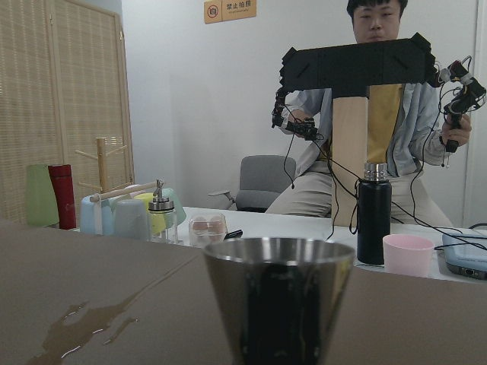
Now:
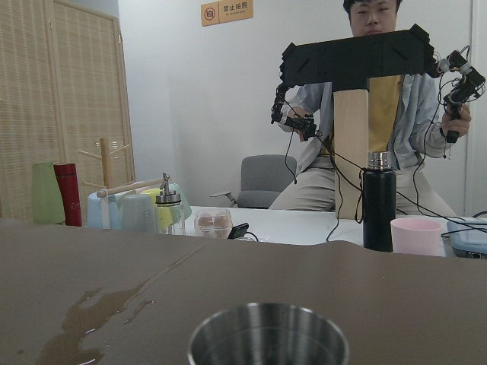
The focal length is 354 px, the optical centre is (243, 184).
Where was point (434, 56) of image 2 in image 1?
[435, 66]
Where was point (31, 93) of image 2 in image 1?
[30, 89]
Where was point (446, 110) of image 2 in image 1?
[446, 120]
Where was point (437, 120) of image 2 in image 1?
[437, 128]
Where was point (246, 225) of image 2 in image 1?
[240, 232]
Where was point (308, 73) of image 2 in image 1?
[308, 78]
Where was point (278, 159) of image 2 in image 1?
[278, 160]
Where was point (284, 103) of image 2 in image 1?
[285, 106]
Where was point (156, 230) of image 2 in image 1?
[148, 237]
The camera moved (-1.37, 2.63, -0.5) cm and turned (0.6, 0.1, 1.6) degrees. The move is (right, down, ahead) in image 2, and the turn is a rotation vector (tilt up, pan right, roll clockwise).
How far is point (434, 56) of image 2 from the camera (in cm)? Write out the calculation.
Same point in image 1: (435, 66)
Lens distortion: small
With the camera's turn undone = (435, 66) rotated by (-0.6, -0.1, -1.6) degrees = (430, 65)
Shift in y = 65 - 56 = 9 px, too small to triangulate
Estimated depth ≈ 99.7 cm
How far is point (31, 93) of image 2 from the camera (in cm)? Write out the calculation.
Same point in image 1: (30, 89)
Lens distortion: small
With the camera's turn undone = (30, 89) rotated by (-0.6, -0.1, -1.6) degrees = (27, 99)
Shift in y = 99 - 93 = 6 px, too small to triangulate
Estimated depth ≈ 147.3 cm
